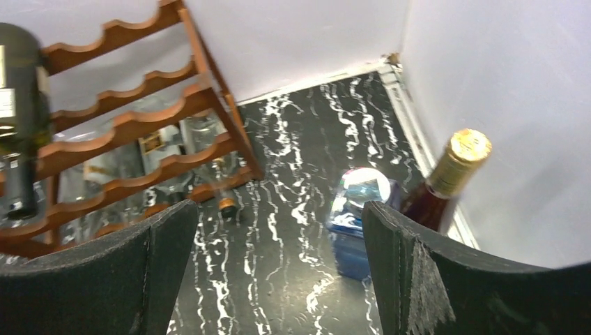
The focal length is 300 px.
The gap between the jaw tips and the wine bottle located at (x=25, y=132) is about 15.8 in.
The left-right offset of the brown wooden wine rack located at (x=62, y=155) with respect to the end effector is 11.1 in left.
The approach-axis offset between the TCP and the brown wooden wine rack located at (x=62, y=155) is 6.9 in.
